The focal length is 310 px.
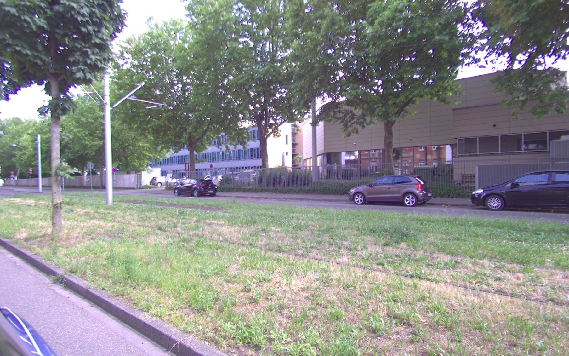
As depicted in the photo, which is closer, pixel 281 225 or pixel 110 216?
pixel 281 225

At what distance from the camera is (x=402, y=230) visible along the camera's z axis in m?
6.95

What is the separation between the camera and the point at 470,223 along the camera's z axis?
27.5ft

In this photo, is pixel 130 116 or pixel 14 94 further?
pixel 130 116

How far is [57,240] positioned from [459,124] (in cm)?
2086

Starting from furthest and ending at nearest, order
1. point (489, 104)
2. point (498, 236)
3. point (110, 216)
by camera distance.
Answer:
point (489, 104) > point (110, 216) > point (498, 236)

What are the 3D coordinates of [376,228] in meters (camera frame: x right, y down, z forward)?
(2.16, 1.16, 7.48)

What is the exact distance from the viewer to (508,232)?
7326 millimetres

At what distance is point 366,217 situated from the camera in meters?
9.79

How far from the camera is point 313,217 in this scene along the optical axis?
1010cm

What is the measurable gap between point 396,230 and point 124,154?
146 ft

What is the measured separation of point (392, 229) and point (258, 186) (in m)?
20.1

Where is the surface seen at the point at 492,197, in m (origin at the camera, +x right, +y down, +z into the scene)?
(7.85, 0.72, 12.06)

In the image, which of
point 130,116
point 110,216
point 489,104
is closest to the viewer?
point 110,216

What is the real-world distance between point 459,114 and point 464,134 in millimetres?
1271

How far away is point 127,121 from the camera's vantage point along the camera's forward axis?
31284mm

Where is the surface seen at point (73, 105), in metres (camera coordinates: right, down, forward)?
(-5.00, -1.67, 7.31)

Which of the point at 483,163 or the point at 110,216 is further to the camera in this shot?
the point at 483,163

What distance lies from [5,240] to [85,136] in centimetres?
3679

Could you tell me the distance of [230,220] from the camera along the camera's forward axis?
9.79m

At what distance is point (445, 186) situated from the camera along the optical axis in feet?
58.1

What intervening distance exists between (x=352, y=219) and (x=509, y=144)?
18.3 metres

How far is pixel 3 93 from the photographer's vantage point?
13.7 metres
